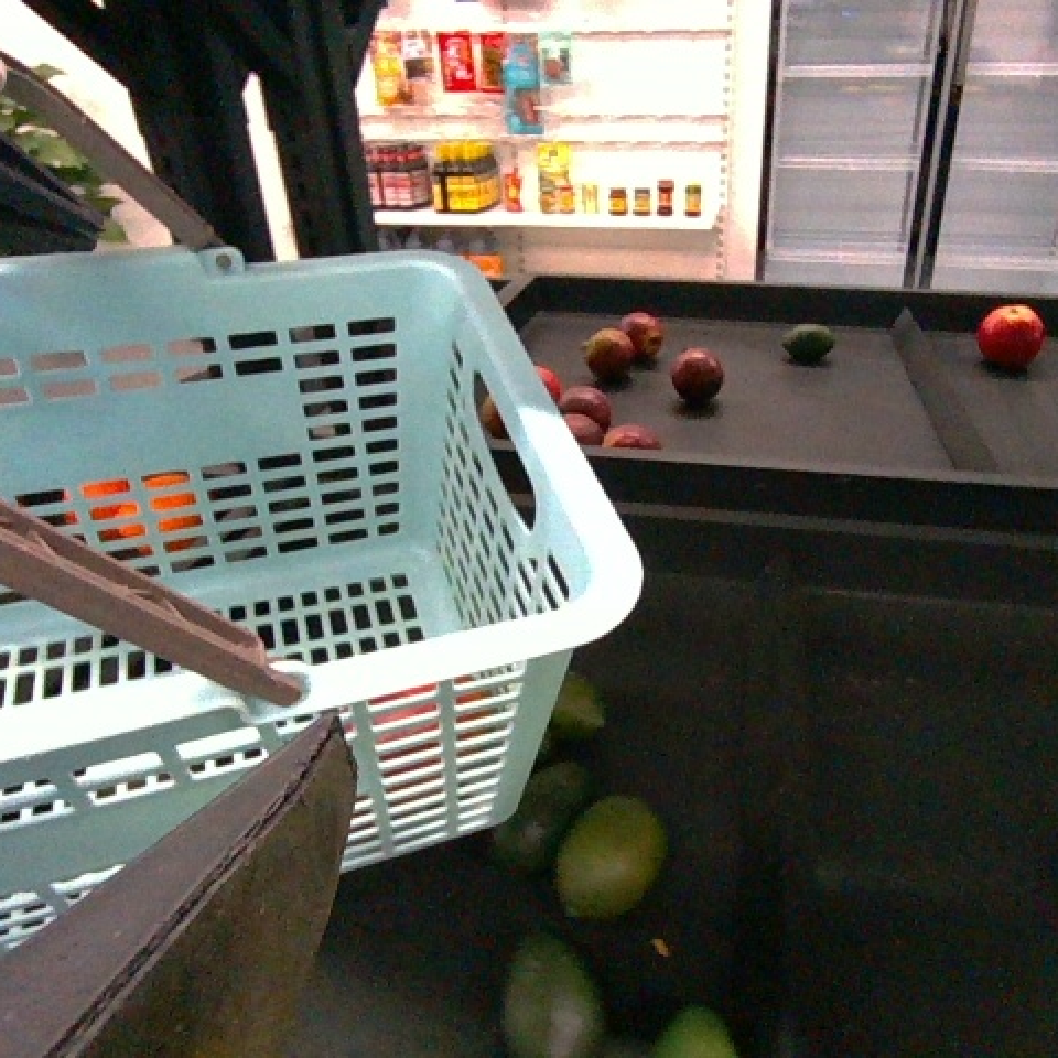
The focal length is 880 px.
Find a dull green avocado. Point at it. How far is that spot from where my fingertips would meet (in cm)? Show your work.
Where the fingertips would meet: pixel (691, 736), depth ≈ 10.0 cm
Dull green avocado: pixel (556, 1019), depth ≈ 41.3 cm
Ahead = object depth − fingertip depth = 41.3 − 10.0 = 31.3 cm
Right of the fingertips ≈ -3.9 cm
Down from the fingertips ≈ 20.5 cm
Straight-line distance = √(ahead² + right² + down²) = √(31.3² + (-3.9)² + 20.5²) = 37.6 cm
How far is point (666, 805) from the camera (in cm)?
59.9
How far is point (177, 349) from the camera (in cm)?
45.2
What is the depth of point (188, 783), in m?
0.274
